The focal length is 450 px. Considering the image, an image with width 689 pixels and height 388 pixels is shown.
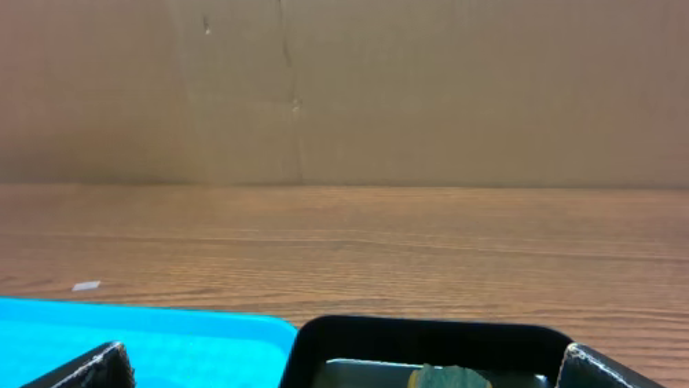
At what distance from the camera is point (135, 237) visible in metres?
0.545

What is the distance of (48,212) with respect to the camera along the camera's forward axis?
62.9 centimetres

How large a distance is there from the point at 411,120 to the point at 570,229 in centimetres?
23.5

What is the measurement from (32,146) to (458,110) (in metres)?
0.671

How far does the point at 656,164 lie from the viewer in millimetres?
576

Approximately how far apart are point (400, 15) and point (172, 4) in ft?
0.955

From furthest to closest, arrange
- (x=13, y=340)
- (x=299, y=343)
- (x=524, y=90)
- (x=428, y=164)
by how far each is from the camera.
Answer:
(x=428, y=164)
(x=524, y=90)
(x=13, y=340)
(x=299, y=343)

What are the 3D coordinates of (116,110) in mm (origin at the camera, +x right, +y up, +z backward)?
(-338, 123, -658)

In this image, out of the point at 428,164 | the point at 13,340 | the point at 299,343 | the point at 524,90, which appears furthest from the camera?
the point at 428,164

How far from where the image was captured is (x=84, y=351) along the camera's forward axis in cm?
36.2

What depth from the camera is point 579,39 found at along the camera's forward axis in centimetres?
52.4

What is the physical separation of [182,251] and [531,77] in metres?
0.467

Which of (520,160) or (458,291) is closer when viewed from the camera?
(458,291)

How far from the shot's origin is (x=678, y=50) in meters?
0.514

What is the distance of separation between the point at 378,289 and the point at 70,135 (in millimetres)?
566

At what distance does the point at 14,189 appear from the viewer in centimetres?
71.5

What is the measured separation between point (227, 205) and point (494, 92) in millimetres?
381

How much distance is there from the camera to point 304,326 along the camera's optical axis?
0.315 meters

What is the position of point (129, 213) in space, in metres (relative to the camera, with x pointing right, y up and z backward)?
(-0.294, -0.028, -0.608)

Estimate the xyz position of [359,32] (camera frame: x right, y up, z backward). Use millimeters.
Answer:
(19, 200, -556)

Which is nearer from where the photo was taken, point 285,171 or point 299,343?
point 299,343

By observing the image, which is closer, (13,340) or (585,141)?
(13,340)

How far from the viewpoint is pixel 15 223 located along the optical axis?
0.602 metres
